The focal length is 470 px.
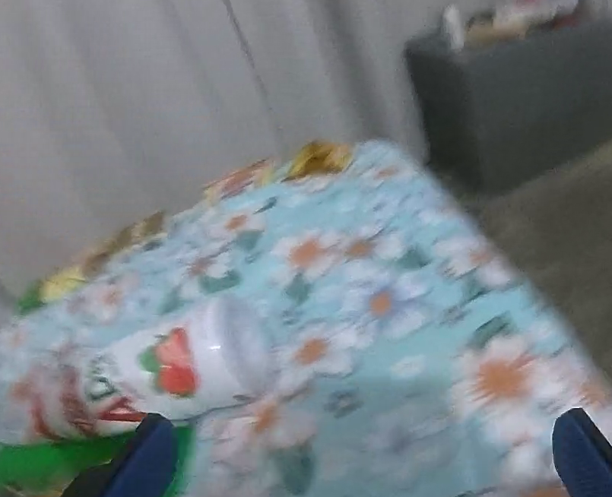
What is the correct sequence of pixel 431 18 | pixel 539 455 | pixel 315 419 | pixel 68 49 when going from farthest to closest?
pixel 431 18 → pixel 68 49 → pixel 315 419 → pixel 539 455

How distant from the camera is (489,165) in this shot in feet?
3.491

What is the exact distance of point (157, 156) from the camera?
1126 mm

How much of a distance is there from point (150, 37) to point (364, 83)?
541 mm

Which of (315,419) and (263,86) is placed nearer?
(315,419)

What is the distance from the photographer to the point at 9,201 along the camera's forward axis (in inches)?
42.41

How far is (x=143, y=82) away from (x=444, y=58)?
2.292 feet

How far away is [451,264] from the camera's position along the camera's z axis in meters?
0.281

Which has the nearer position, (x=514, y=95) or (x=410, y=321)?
(x=410, y=321)

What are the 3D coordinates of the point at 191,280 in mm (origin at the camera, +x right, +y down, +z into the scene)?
(-92, 25, 369)

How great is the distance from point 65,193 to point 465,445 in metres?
1.187

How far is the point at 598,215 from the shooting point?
978mm

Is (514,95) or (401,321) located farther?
(514,95)

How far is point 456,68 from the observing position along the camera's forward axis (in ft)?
3.129

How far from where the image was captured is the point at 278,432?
0.747ft

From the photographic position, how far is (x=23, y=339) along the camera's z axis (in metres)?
0.409

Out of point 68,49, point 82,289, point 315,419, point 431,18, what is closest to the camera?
point 315,419

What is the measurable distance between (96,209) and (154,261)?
0.843 metres

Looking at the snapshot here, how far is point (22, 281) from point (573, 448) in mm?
1407

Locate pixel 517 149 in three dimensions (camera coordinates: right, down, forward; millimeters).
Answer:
(511, -256, 1055)

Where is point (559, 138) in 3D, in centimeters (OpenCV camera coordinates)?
(64.2, -30.0, 106.0)

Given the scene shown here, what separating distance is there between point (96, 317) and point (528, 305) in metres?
0.342

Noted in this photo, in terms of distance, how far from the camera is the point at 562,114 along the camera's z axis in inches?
40.40
